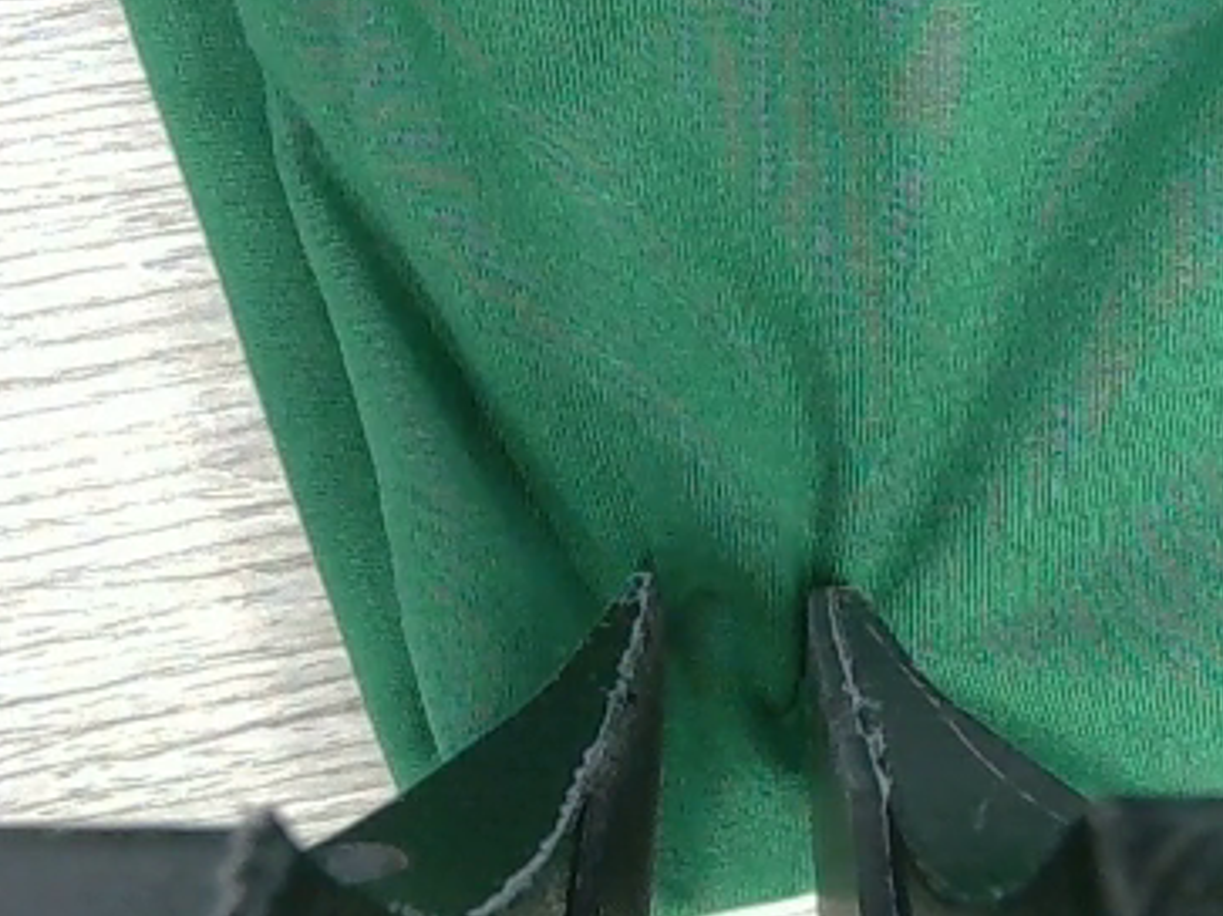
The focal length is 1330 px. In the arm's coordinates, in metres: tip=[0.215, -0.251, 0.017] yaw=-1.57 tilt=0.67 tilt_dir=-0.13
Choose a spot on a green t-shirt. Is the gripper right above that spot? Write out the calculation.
Green t-shirt: pixel (1110, 149)
Where the gripper would land: (745, 620)
Error right in the image ≈ 0.039 m
Error up in the image ≈ 0.052 m
Image right, in the arm's axes = (cos(yaw), sin(yaw)) = (cos(-1.57), sin(-1.57)) = (0.001, -1.000)
Image up, in the arm's axes = (-sin(yaw), cos(yaw)) = (1.000, 0.001)
Move = error right × image right + error up × image up = 0.039 × (0.001, -1.000) + 0.052 × (1.000, 0.001) = (0.052, -0.039) m
Target = tip + move = (0.215, -0.251) + (0.052, -0.039) = (0.267, -0.290) m
Length of the move = √(0.052² + (-0.039)²) = 0.065 m
Lined up (within 0.02 m)? 0.065 ≥ 0.02, so no
